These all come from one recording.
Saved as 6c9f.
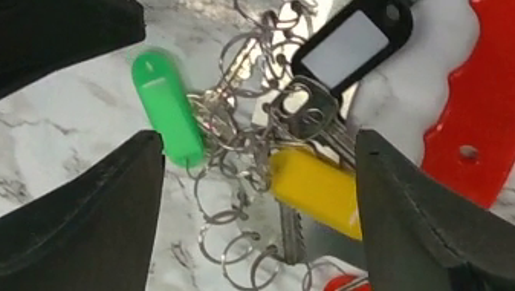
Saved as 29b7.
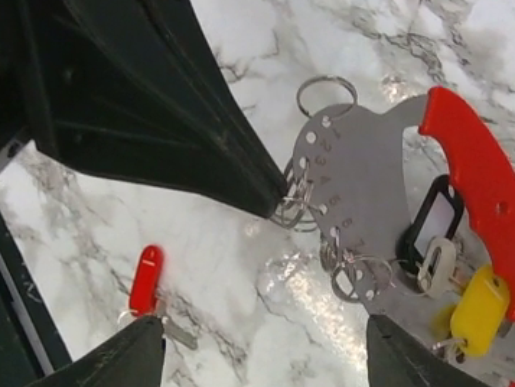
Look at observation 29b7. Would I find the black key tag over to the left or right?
right
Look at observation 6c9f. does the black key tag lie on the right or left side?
right
